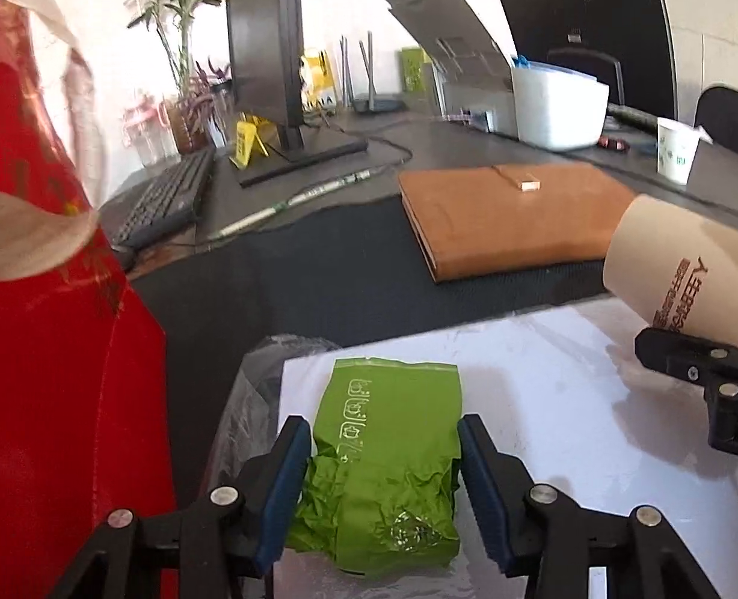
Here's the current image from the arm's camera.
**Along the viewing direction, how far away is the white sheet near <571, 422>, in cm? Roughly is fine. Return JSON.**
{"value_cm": 14}

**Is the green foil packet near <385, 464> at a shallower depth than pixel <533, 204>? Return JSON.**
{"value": true}

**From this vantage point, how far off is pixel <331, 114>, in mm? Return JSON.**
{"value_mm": 896}

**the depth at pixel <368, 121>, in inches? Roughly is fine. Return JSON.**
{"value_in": 30}

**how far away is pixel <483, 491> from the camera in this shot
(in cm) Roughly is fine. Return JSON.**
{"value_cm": 8}

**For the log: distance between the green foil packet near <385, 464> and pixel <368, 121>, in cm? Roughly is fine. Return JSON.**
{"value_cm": 78}

